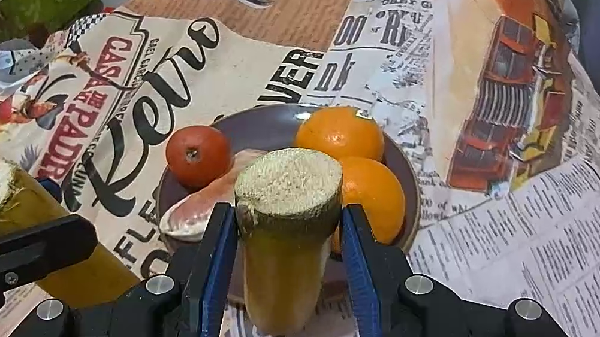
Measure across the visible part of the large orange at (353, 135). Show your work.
Real size ≈ 6.0 cm
Edge pixels: (305, 121), (383, 145)
Size in pixels = √((383 - 305)² + (145 - 121)²) = 82 px
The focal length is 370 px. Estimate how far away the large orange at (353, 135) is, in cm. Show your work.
Depth = focal length · real size / size in pixels = 370 · 6.0 / 82 = 27.1 cm
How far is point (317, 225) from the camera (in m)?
0.104
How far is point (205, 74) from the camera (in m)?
0.408
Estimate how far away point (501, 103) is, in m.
0.309
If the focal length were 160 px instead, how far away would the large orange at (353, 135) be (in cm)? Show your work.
Depth = focal length · real size / size in pixels = 160 · 6.0 / 82 = 11.7 cm
